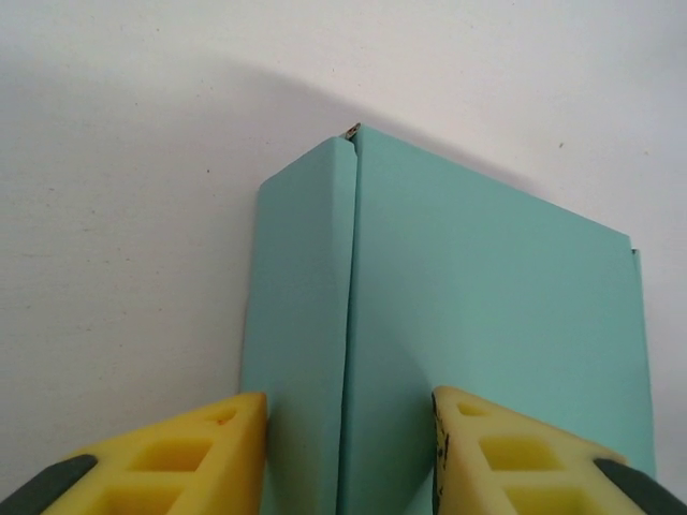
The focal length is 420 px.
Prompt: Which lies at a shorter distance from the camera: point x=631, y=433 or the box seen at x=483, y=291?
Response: the box seen at x=483, y=291

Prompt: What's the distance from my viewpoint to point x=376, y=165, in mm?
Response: roughly 95 millimeters

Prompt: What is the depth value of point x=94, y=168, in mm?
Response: roughly 97 millimeters

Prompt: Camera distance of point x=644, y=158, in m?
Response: roughly 0.309 meters

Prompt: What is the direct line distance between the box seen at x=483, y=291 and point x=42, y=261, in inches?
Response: roughly 4.1 inches

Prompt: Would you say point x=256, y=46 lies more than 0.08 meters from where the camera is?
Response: yes

